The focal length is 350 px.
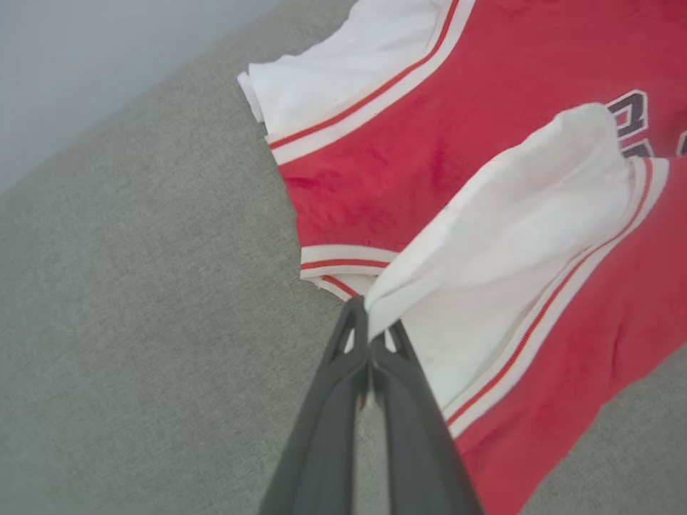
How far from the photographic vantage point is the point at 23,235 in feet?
0.96

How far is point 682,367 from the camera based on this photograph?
6.80 inches

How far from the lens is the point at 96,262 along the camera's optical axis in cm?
26.9

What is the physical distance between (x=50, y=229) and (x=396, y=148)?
0.909 ft

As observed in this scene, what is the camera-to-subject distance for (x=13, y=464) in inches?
10.14

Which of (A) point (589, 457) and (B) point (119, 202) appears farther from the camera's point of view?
(B) point (119, 202)

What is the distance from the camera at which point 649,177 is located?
16.9cm

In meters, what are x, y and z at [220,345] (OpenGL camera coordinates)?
(-0.078, -0.056, -0.232)

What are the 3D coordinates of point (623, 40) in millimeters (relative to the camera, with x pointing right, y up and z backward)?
(179, 139, -199)

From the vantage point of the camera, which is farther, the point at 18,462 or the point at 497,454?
the point at 18,462

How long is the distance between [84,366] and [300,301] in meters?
0.16

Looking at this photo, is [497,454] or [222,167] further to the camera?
[222,167]

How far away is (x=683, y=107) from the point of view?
0.19 metres

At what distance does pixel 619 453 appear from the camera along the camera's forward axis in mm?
176

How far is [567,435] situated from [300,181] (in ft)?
0.70

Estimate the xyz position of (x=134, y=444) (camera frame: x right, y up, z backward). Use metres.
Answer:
(-0.134, -0.121, -0.235)

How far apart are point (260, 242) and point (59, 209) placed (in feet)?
0.59

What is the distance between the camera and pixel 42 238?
0.29 metres

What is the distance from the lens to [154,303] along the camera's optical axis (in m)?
0.25

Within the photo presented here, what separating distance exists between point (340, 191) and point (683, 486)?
25.7cm
